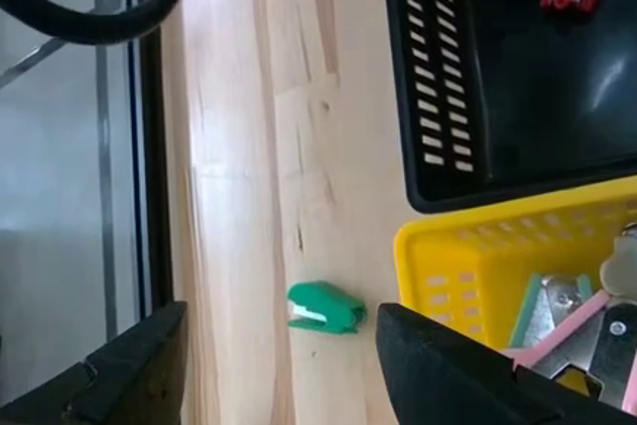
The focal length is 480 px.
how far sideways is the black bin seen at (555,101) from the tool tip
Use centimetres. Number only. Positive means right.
11.1
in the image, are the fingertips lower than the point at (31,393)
no
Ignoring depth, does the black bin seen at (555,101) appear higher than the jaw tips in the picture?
yes
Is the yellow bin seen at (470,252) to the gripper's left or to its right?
right
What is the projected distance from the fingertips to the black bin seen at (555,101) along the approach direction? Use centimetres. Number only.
9.9
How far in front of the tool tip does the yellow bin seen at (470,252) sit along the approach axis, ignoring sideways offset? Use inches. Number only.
3.2
